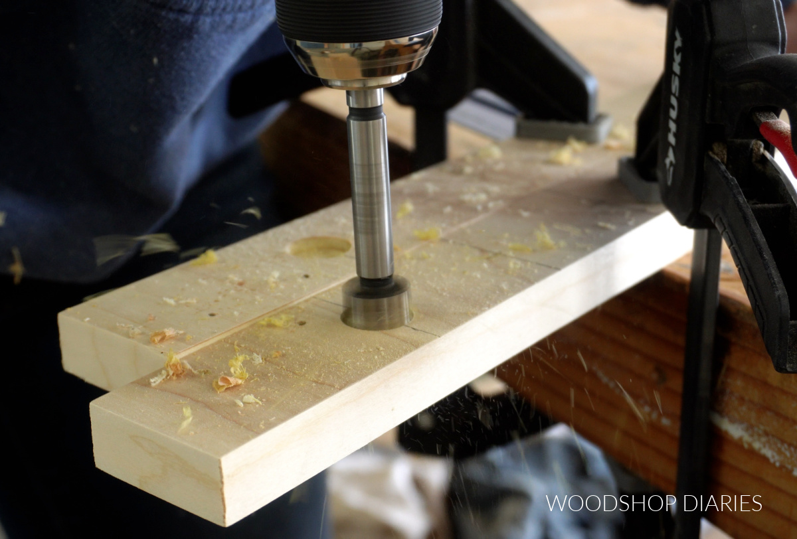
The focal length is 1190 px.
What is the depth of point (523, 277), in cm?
36.1
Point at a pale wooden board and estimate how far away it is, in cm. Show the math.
Position in the image: (336, 356)
Endpoints: (97, 432), (657, 208)
Apparent size = √((657 - 97)² + (432 - 208)²) = 603 px
Real size ≈ 17.6 cm
Distance from the camera = focal length · real size / apparent size = 1190 · 17.6 / 603 = 34.7 cm
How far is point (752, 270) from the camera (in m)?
0.322
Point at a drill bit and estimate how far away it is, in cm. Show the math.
Position in the image: (373, 220)
Endpoints: (363, 91), (378, 327)
Apparent size = √((378 - 363)² + (327 - 91)²) = 236 px
Real size ≈ 6.4 cm
Distance from the camera = focal length · real size / apparent size = 1190 · 6.4 / 236 = 32.3 cm
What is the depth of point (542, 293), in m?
0.360
